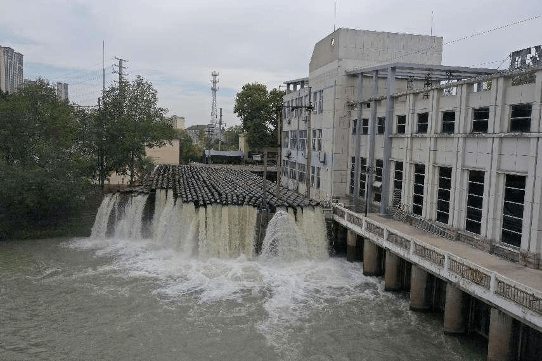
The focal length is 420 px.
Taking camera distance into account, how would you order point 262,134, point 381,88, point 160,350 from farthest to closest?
point 262,134
point 381,88
point 160,350

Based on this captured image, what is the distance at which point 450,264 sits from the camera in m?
14.9

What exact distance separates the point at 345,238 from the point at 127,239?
47.9 ft

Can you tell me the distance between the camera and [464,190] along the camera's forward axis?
1883 cm

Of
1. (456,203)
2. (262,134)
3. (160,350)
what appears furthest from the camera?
(262,134)

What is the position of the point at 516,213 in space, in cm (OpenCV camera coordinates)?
(941, 128, 1627)

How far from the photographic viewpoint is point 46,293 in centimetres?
1909

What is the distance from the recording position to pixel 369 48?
29.9 m

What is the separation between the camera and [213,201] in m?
24.5

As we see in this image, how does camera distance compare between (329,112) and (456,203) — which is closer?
(456,203)

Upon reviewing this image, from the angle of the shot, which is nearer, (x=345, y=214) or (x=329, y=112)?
(x=345, y=214)

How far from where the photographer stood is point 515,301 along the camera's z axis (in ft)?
39.3

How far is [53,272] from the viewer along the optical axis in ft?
72.5

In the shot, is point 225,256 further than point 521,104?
Yes

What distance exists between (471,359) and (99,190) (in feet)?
118

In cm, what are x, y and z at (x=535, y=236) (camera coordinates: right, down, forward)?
(941, 200, 1509)

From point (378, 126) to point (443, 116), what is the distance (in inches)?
248

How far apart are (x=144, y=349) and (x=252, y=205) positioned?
11.4 metres

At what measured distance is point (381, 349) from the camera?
1465 cm

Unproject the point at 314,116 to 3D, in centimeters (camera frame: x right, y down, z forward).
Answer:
(347, -506, 3369)

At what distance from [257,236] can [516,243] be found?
12939 mm

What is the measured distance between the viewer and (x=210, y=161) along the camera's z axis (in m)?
67.8

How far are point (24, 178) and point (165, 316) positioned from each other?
58.1 ft
